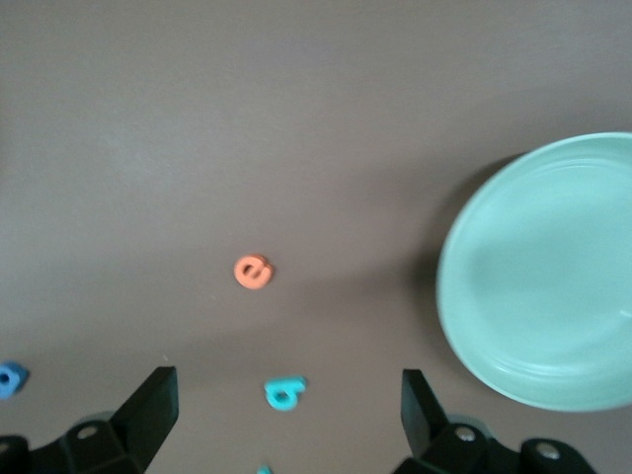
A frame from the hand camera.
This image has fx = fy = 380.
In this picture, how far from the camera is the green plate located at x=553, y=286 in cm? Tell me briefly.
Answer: In camera coordinates, the green plate located at x=553, y=286 has a depth of 28.1 centimetres.
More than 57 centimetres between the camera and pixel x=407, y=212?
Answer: No.
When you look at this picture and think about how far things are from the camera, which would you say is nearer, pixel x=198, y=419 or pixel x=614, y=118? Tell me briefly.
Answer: Out of pixel x=198, y=419 and pixel x=614, y=118, closest to the camera is pixel x=614, y=118.
